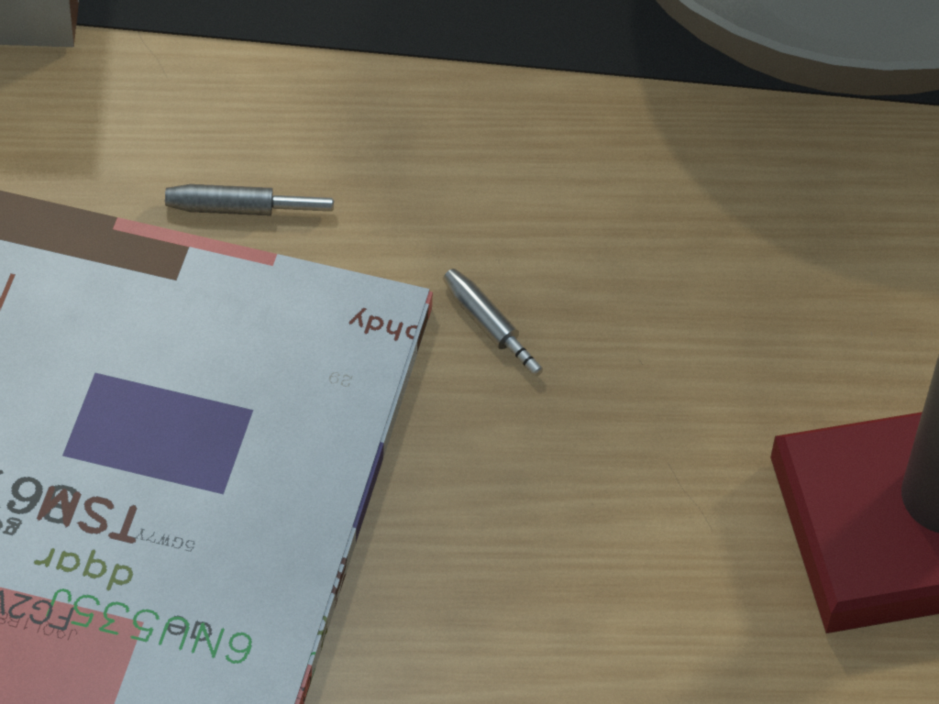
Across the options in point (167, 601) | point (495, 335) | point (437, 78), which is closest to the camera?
point (167, 601)

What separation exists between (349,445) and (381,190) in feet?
0.313

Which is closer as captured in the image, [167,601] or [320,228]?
[167,601]

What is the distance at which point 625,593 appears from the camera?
2.775ft

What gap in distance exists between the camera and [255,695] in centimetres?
81.4

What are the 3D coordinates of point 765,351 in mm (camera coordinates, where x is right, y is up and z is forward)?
(84, 0, 892)

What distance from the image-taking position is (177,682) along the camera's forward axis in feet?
2.676

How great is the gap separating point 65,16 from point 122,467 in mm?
155

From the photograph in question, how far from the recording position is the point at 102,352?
873 millimetres

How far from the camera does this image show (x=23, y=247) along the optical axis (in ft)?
2.926

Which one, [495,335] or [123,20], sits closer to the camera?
[495,335]

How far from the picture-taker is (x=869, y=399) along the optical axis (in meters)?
0.884

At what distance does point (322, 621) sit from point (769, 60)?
208 mm

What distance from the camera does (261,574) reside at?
83.5 centimetres

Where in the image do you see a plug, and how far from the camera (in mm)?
(489,317), 886 mm

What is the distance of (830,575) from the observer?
0.834 meters

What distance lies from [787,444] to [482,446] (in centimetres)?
8.4

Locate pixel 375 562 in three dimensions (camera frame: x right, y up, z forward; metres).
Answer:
(-0.025, -0.057, 0.849)
